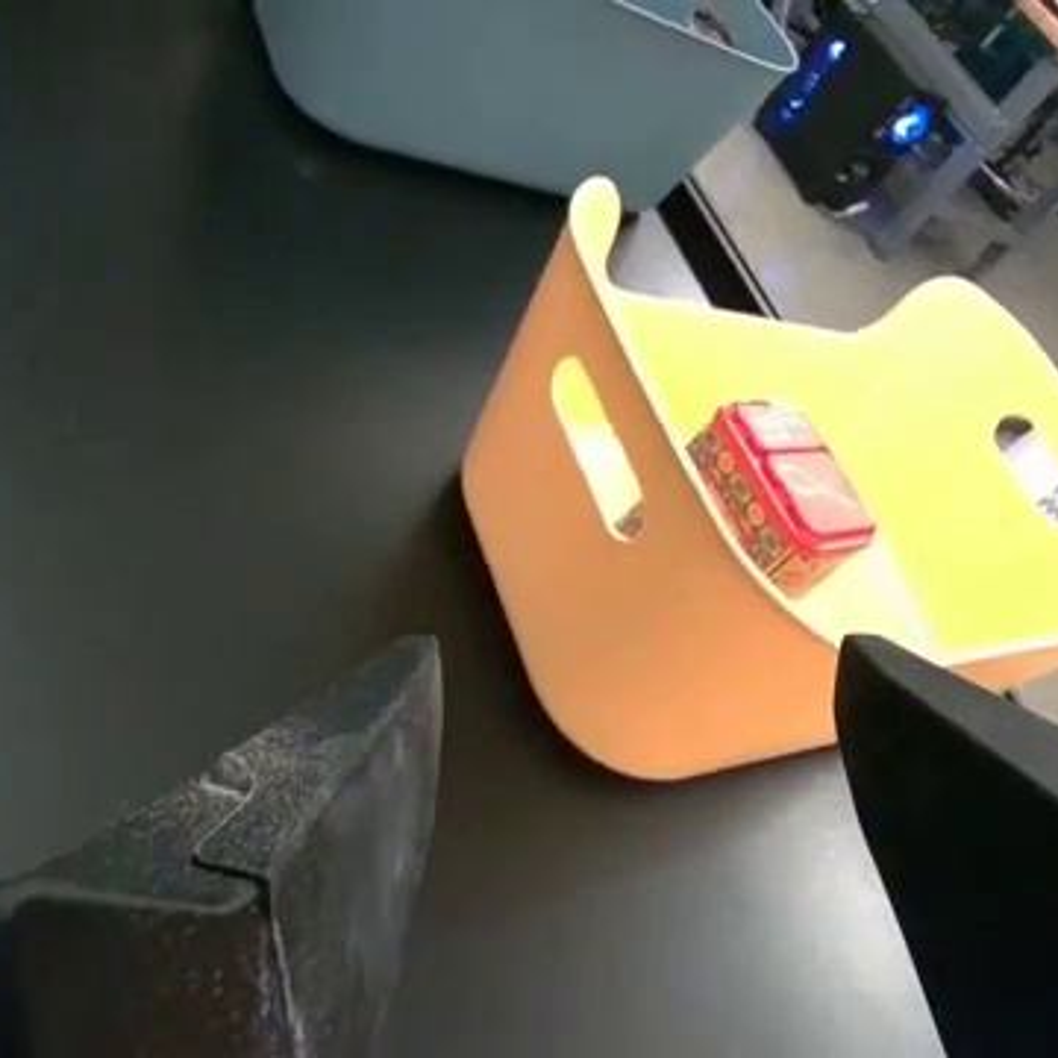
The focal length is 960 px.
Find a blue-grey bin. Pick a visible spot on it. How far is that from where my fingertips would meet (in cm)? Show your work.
Where the fingertips would meet: pixel (661, 684), depth ≈ 10.9 cm
Blue-grey bin: pixel (548, 92), depth ≈ 45.6 cm
Ahead = object depth - fingertip depth = 45.6 - 10.9 = 34.7 cm
Right of the fingertips ≈ -2.0 cm
Down from the fingertips ≈ -22.4 cm
Total distance = √(ahead² + right² + down²) = √(34.7² + (-2.0)² + (-22.4)²) = 41.4 cm
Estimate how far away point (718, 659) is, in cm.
25.1
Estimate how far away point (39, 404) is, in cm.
29.0
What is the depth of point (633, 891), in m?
0.297
